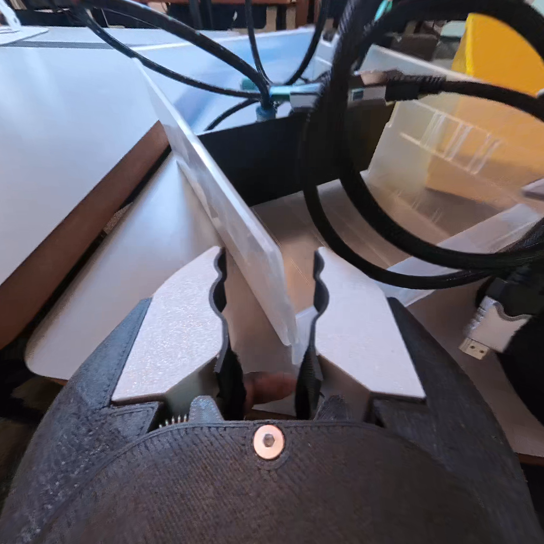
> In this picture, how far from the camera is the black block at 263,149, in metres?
0.200 metres
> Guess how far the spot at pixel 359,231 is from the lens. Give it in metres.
0.231 metres
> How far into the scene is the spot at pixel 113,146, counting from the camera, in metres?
0.252 metres
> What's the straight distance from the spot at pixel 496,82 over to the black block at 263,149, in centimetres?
42.3 centimetres
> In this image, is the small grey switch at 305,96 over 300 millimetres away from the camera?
no
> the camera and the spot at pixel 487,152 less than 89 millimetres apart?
no
